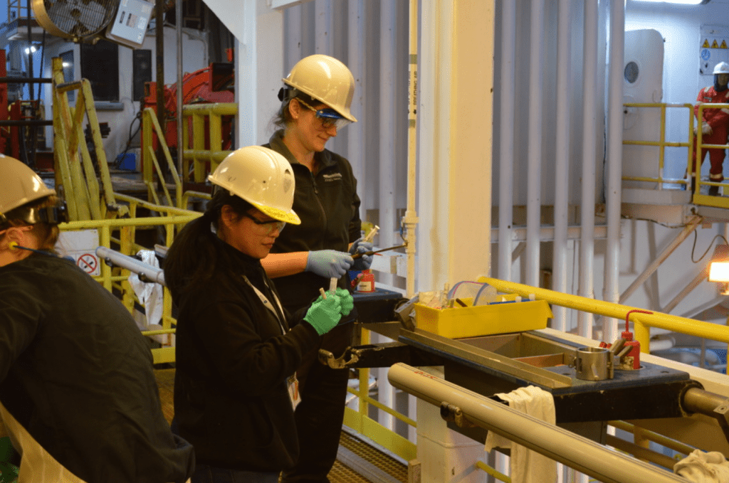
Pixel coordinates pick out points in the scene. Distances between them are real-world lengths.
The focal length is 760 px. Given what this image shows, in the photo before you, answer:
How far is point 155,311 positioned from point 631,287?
6216mm

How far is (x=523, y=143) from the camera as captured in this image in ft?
27.8

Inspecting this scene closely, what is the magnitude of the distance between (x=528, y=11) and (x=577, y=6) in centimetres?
71

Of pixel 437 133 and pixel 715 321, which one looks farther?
pixel 715 321

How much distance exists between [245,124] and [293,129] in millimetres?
2356

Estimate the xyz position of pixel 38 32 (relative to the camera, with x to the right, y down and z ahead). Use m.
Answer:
(-8.23, -5.29, 19.27)

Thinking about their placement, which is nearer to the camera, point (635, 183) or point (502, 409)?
point (502, 409)

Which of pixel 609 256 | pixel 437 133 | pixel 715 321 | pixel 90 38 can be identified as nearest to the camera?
pixel 437 133

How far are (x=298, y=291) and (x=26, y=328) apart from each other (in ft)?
4.85

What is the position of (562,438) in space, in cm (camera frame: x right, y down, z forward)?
(45, 45, 173)

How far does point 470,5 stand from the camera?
335 centimetres

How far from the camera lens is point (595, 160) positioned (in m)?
8.65

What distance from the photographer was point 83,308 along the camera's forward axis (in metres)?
1.61

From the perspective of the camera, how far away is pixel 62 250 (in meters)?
1.76

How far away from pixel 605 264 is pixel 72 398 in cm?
790

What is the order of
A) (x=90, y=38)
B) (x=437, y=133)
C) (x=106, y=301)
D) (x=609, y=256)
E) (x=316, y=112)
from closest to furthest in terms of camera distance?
(x=106, y=301) < (x=316, y=112) < (x=437, y=133) < (x=90, y=38) < (x=609, y=256)

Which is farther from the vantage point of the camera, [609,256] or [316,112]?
[609,256]

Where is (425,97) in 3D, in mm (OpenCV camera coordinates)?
(278, -658, 3486)

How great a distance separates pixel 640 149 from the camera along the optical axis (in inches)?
366

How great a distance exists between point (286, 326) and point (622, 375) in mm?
1019

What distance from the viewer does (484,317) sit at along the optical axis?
2840 mm

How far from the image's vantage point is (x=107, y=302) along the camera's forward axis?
1675 millimetres

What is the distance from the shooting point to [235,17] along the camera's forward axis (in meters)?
4.96
